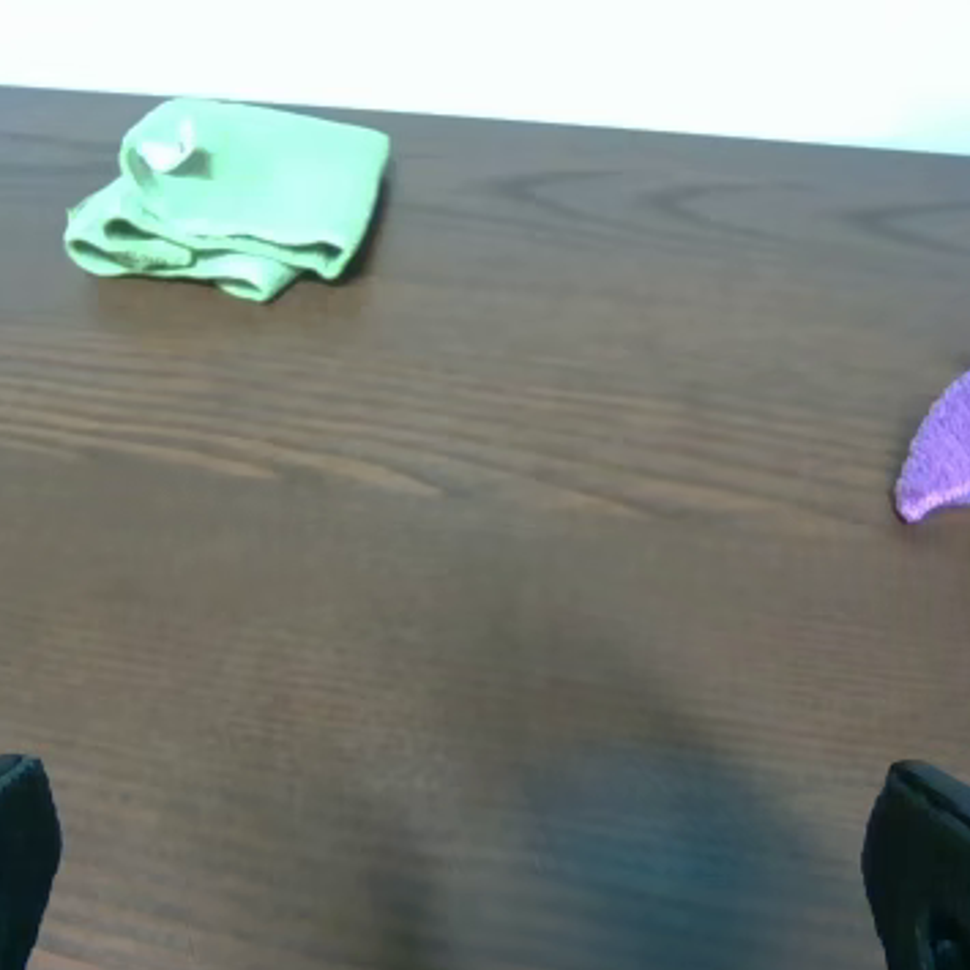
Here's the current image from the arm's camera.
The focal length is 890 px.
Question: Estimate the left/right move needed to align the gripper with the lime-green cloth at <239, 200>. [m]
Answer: Left: 0.104 m

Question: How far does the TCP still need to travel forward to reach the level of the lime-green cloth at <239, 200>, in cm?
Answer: 37.2 cm

